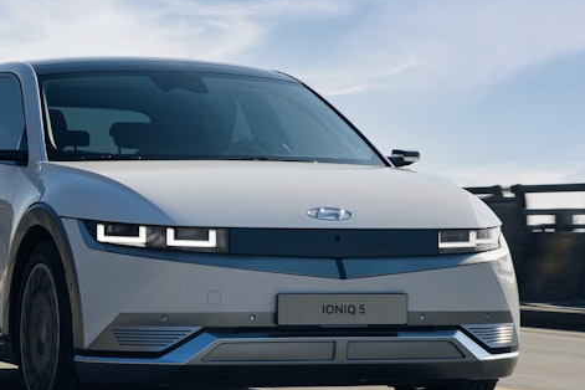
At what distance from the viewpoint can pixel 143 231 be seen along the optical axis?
22.5 ft

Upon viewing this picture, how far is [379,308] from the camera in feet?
22.7

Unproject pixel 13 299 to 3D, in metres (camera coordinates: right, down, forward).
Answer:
(-1.29, 0.48, 7.68)

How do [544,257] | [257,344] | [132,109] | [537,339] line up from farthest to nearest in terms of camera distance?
[544,257]
[537,339]
[132,109]
[257,344]

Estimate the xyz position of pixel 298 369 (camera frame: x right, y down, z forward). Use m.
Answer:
(0.03, 0.71, 6.83)

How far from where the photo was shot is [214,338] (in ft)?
22.1

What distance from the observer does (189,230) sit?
680 centimetres

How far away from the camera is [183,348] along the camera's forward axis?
6.76 m

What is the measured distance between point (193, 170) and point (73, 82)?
126cm

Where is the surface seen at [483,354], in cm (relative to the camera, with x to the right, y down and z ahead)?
(82, 68, 724)

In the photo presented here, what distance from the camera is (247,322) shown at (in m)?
6.77

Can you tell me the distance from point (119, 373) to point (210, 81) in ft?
7.44

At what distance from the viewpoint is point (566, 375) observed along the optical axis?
34.0 ft

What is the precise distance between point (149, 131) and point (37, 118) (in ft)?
1.79

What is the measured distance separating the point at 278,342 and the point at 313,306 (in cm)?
21

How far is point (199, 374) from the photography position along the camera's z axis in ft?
22.2

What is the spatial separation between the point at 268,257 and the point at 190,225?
34 centimetres

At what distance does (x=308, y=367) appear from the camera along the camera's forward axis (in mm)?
6836

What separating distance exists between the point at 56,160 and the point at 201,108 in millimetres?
920

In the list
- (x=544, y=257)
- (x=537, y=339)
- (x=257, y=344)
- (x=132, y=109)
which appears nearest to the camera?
(x=257, y=344)

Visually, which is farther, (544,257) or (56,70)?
(544,257)

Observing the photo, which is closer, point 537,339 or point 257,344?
point 257,344

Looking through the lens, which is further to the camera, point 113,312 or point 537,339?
point 537,339
